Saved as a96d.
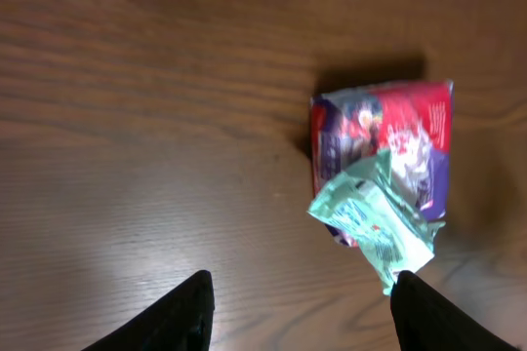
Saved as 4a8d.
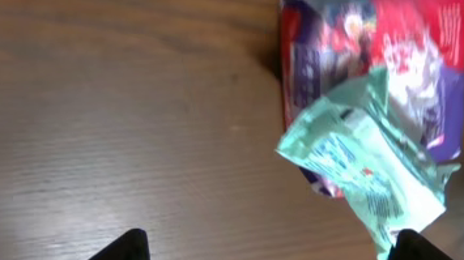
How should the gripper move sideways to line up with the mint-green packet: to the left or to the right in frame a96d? right
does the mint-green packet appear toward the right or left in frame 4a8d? right
